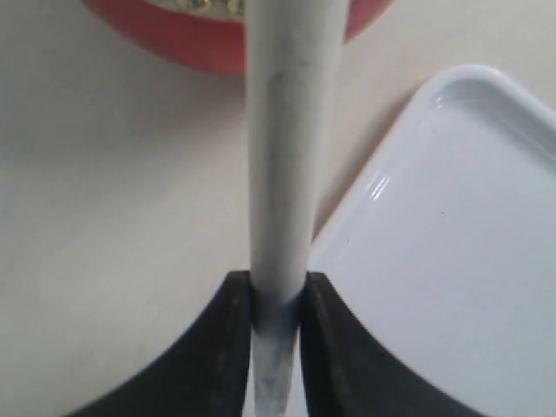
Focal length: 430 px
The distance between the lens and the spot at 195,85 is 20.8 centimetres.
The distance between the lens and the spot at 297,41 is 6.0 centimetres.
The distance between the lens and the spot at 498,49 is 21.4 centimetres.
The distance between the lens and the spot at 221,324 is 8.7 centimetres.
